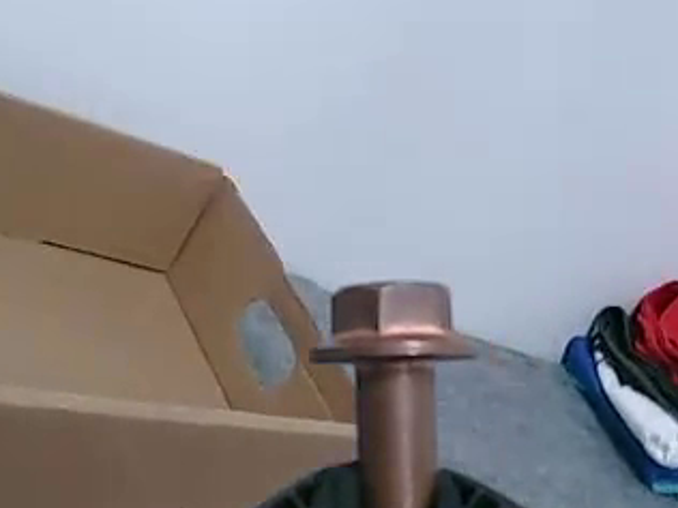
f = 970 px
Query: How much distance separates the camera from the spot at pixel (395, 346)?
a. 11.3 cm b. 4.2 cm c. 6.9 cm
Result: a.
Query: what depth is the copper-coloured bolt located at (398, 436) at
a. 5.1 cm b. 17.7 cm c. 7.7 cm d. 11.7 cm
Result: d.
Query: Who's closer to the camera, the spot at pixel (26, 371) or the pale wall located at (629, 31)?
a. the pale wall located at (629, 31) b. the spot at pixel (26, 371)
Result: b.
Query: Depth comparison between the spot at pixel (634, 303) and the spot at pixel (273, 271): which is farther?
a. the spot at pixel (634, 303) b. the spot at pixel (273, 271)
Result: a.
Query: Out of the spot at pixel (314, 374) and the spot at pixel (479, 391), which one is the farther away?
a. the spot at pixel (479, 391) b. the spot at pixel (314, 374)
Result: a.
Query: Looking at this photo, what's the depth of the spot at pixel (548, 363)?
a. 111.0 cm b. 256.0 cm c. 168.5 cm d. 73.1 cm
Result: d.
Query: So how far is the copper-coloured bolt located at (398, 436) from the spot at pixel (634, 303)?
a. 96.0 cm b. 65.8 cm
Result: b.
